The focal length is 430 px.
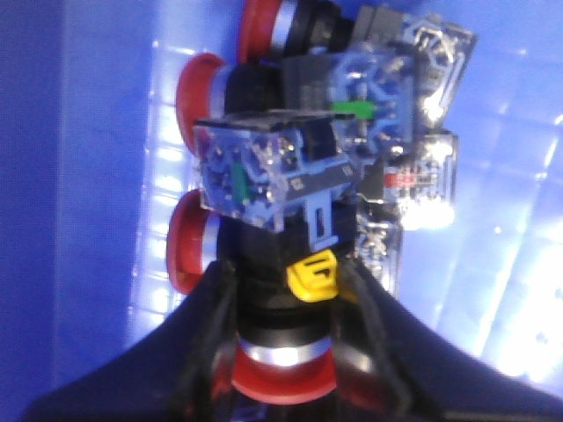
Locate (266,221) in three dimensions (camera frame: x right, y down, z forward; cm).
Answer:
(-0.4, 0.7, 10.1)

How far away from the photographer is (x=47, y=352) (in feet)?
0.79

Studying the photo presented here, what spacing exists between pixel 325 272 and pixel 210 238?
0.154ft

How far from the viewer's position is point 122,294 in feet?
0.73

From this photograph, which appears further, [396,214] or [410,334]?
[396,214]

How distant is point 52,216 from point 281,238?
0.16m

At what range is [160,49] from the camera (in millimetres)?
187

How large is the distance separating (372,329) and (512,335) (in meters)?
0.14

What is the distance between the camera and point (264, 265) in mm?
109

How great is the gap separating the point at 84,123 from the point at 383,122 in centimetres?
14.6

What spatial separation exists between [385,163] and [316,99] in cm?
3.2

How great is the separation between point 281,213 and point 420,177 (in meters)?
0.07

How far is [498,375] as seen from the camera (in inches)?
2.62

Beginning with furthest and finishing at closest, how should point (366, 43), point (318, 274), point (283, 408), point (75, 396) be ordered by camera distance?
point (283, 408) → point (366, 43) → point (318, 274) → point (75, 396)

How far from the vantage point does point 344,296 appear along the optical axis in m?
0.10

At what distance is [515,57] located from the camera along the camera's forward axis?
16.0 centimetres

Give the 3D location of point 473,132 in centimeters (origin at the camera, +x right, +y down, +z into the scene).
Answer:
(7.5, -2.3, 16.9)

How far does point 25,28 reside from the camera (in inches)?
6.82

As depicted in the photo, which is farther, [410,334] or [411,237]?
[411,237]

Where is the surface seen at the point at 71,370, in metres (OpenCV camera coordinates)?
(-0.118, 0.101, 0.244)

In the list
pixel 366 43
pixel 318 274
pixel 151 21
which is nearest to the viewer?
pixel 318 274

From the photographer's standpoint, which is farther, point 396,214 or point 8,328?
point 8,328

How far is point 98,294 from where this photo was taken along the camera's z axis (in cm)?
22.7
